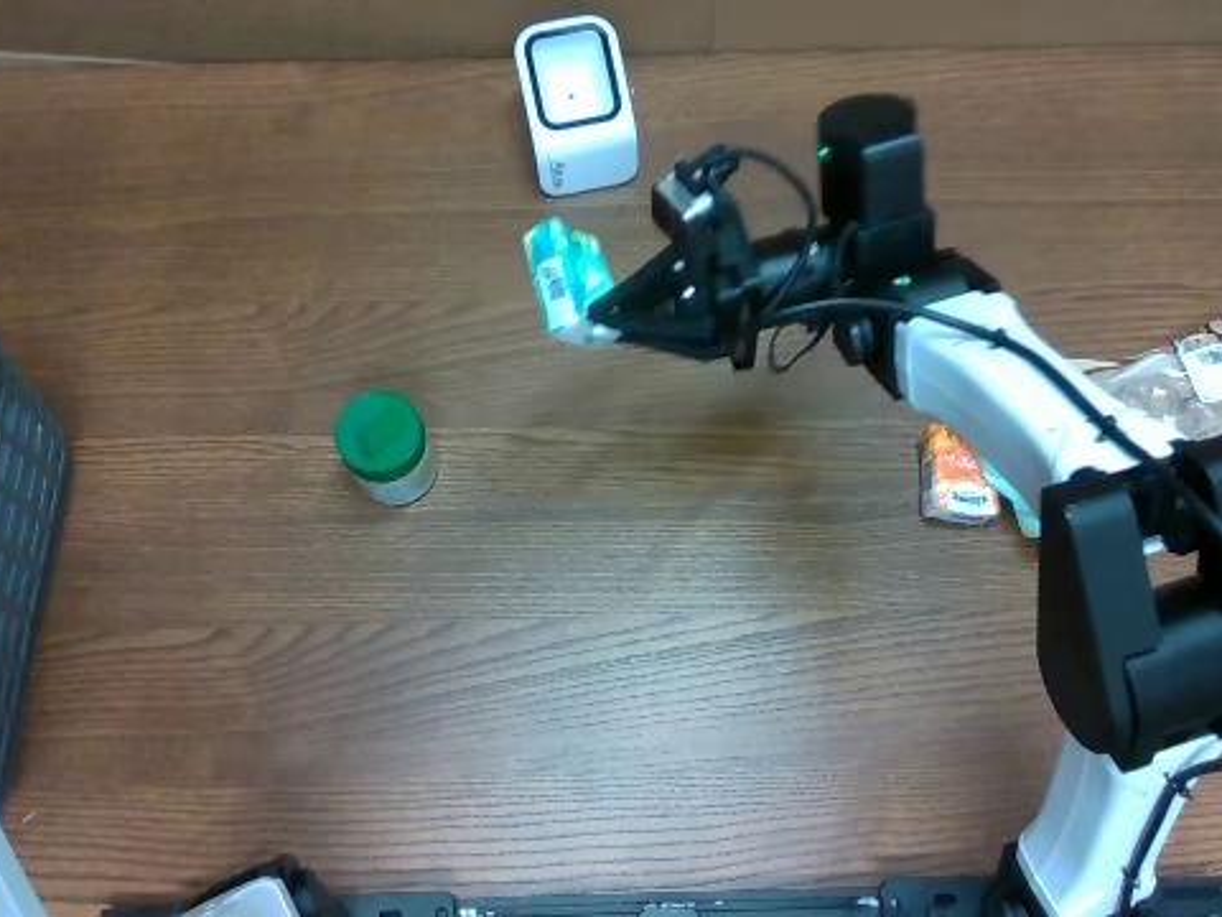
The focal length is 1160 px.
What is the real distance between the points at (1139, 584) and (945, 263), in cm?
26.0
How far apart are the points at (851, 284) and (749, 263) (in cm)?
6.4
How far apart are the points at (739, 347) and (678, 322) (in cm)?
6.1
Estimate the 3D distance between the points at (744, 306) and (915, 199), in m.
0.116
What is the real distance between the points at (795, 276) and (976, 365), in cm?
16.1
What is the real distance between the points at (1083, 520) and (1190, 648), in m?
0.077
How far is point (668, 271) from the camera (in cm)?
73.8
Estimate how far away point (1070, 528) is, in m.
0.479
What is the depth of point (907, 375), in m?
0.651
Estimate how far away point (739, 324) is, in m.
0.715
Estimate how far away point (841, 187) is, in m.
0.691
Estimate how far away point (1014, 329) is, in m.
0.611
